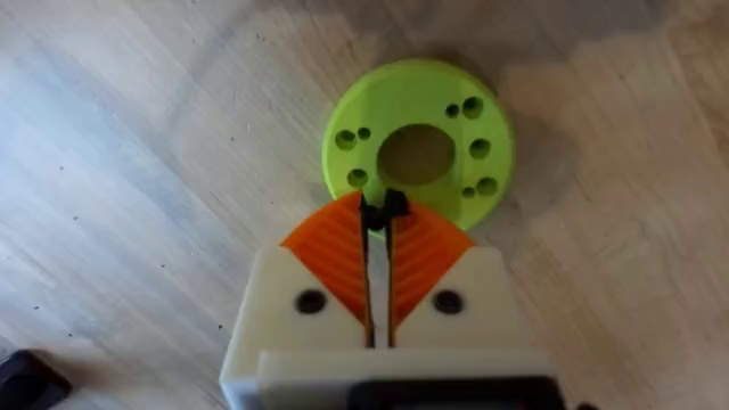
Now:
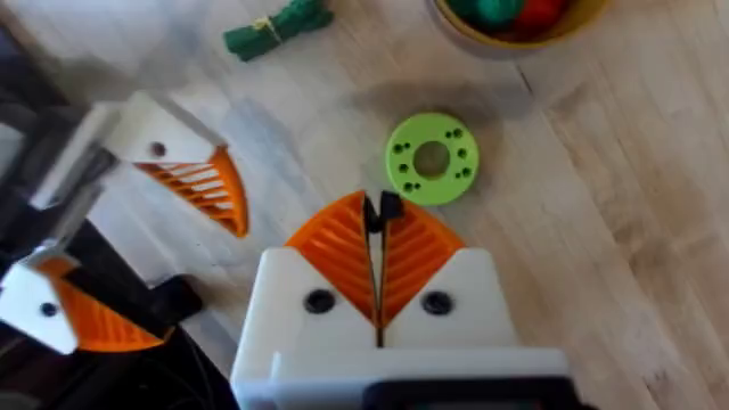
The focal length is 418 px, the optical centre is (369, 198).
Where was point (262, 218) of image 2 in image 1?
[129, 264]
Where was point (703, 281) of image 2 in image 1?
out of view
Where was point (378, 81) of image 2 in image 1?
out of view
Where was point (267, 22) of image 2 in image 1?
out of view
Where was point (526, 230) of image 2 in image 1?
[606, 267]
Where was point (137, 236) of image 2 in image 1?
out of view
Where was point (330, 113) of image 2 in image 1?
[210, 68]
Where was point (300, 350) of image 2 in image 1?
on the gripper
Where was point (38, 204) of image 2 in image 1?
out of view
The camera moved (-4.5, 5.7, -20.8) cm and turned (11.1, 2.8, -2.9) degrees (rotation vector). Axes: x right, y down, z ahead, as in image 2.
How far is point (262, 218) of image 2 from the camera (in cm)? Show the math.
Same point in image 1: (129, 264)
Lens distortion: small
Without the rotation = (129, 264) rotated by (-11.1, -2.8, 2.9) degrees = (83, 340)
Shift in x = 83 - 262 = -179 px
Pixels from centre = 83 - 369 = -286 px
Depth = (focal length * move right - pixels from centre * move ahead) / shift = (418 * (-4.5) - (-286) * (-20.8)) / (-179) = (-1881 - 5948.8) / (-179) = -7829.8 / (-179) = 43.7 cm
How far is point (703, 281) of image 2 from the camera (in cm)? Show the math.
Same point in image 1: out of view, so can't triangulate
Depth by eye: about 45.1 cm
